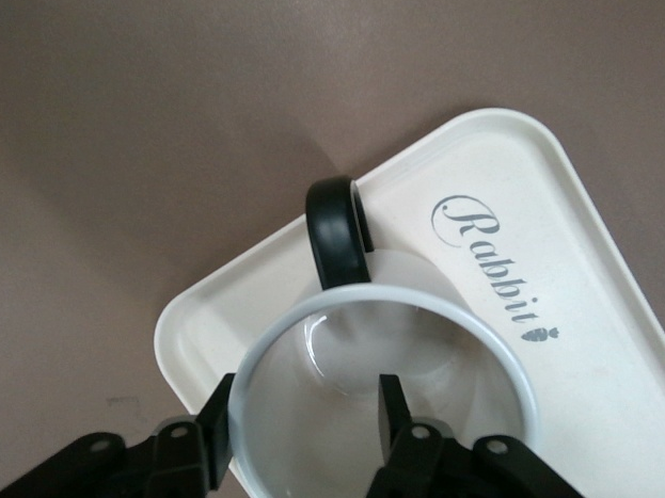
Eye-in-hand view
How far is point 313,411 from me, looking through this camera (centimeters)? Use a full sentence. From where the picture was taken, point 313,411 is about 18.9 cm away.
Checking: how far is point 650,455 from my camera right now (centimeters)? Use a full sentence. Along the camera's viewing axis, point 650,455 is 20.4 cm out.
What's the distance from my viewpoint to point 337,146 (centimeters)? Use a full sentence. In this image, the depth of point 337,146 is roughly 19.7 cm.
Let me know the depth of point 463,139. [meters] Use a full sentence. From where the picture was taken, point 463,139 is about 0.185 m away.
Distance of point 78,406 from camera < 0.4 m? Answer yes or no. Yes
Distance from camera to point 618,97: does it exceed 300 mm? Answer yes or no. No
